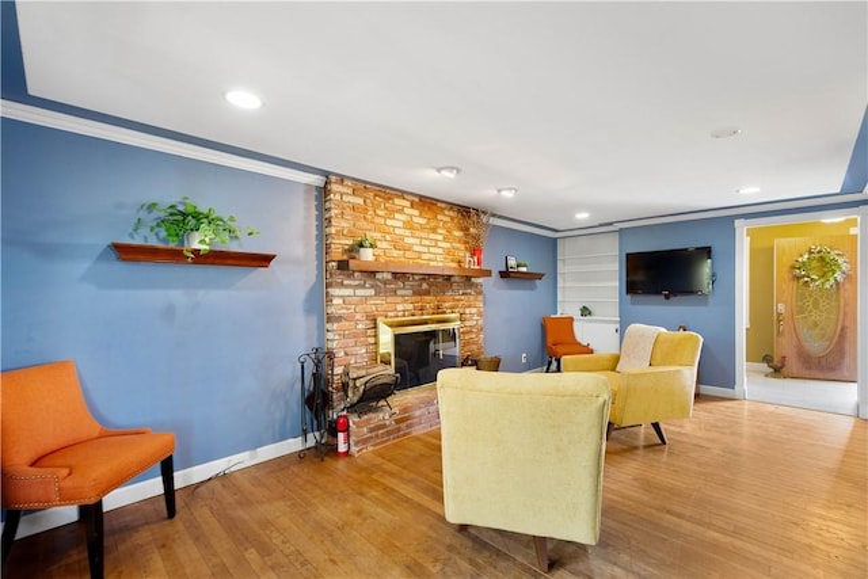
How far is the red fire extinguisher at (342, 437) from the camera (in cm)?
316.8
